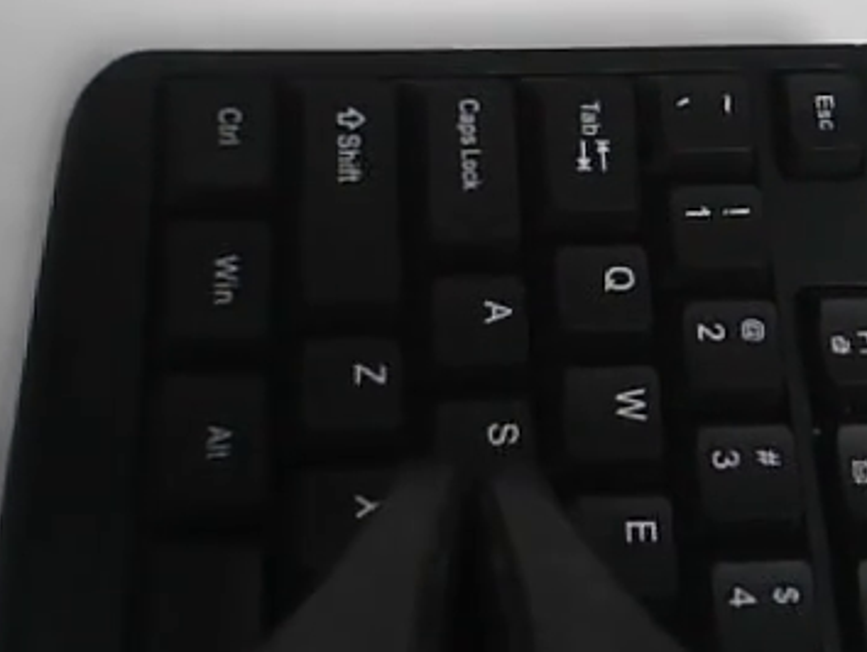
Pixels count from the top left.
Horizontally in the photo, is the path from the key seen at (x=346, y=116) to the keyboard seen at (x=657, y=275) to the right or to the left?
right
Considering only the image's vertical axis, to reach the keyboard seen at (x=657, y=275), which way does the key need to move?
down
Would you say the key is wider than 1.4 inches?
no
